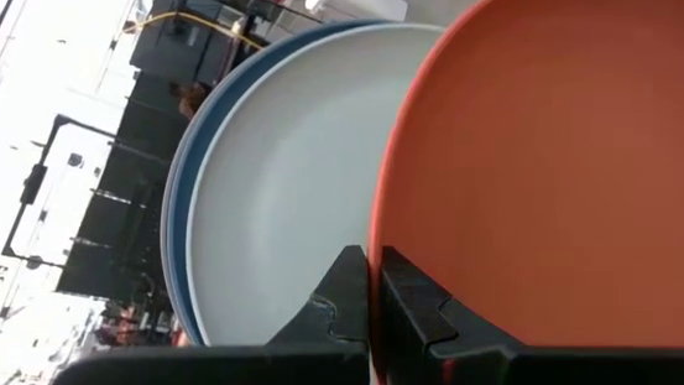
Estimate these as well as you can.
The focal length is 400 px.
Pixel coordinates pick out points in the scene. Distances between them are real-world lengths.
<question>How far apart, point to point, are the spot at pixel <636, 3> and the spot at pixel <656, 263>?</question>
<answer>Approximately 3.9 inches.</answer>
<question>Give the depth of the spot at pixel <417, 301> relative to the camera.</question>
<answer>Estimated at 2.9 inches.</answer>
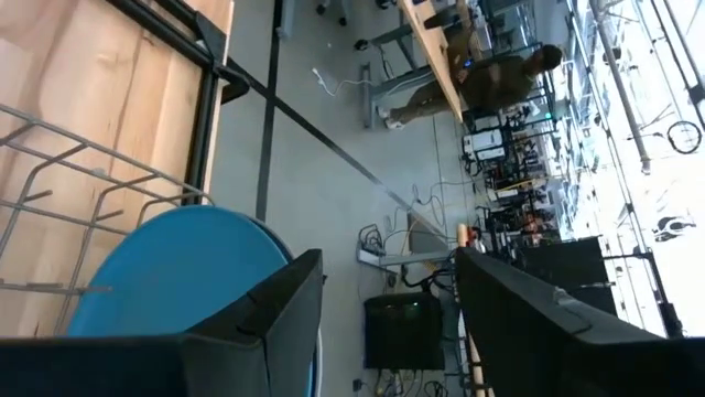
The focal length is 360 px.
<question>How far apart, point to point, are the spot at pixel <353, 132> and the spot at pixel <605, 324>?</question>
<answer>Approximately 110.6 inches.</answer>
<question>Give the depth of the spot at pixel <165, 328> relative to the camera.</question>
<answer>Estimated at 12.5 inches.</answer>
